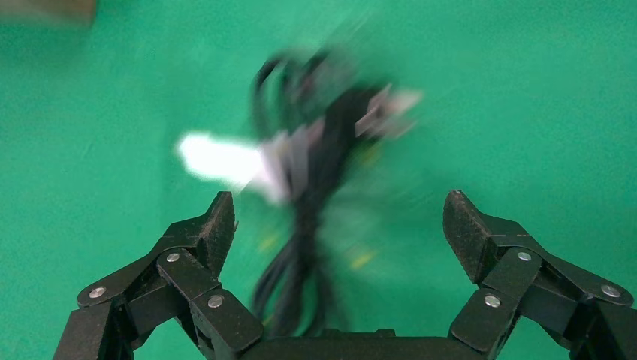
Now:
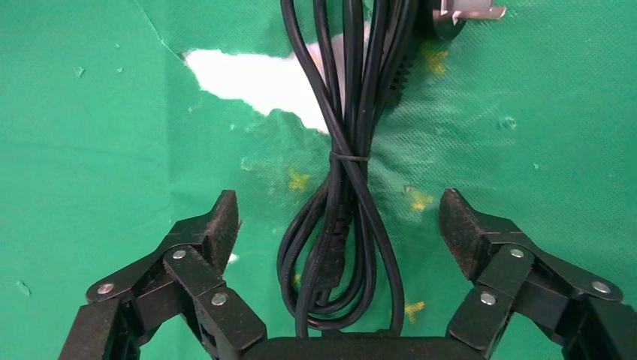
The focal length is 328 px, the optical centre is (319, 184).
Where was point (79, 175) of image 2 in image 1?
[108, 235]
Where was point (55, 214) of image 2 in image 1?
[82, 267]
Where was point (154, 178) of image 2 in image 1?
hidden
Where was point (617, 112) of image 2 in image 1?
[526, 209]
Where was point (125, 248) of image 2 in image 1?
hidden
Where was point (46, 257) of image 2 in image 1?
[67, 306]
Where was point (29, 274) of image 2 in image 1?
[49, 320]
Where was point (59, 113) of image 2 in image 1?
[98, 185]
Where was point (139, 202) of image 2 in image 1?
hidden
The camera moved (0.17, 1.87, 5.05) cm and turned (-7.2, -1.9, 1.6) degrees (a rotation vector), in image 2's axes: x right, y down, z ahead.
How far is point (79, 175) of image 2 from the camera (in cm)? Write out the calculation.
Match in image 1: (108, 235)
Lens distortion: small
With the camera's turn undone = (108, 235) rotated by (7.2, 1.9, -1.6) degrees = (126, 198)
Shift in x = 126 - 79 = 47 px
Pixels from centre = 126 - 319 = -193 px
Depth = (focal length · move right - pixels from centre · move ahead) / shift = (328 · 0.17 - (-193) · 5.05) / 47 = (55.76 - (-974.65)) / 47 = 1030.41 / 47 = 21.9 cm
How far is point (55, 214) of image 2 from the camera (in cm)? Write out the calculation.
Match in image 1: (82, 267)
Lens distortion: small
With the camera's turn undone = (82, 267) rotated by (7.2, 1.9, -1.6) degrees = (105, 229)
Shift in x = 105 - 55 = 50 px
Pixels from centre = 105 - 319 = -214 px
Depth = (focal length · move right - pixels from centre · move ahead) / shift = (328 · 0.17 - (-214) · 5.05) / 50 = (55.76 - (-1080.7)) / 50 = 1136.46 / 50 = 22.7 cm
